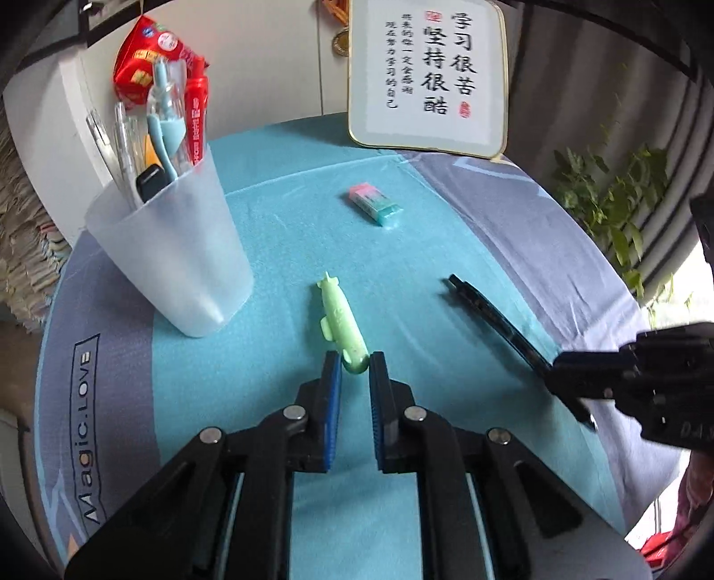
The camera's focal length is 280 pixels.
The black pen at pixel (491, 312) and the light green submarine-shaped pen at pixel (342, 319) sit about 0.09 meters from each other.
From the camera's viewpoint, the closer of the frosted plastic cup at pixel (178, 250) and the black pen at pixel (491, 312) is the frosted plastic cup.
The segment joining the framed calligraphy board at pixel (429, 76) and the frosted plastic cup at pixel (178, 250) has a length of 0.30 meters.
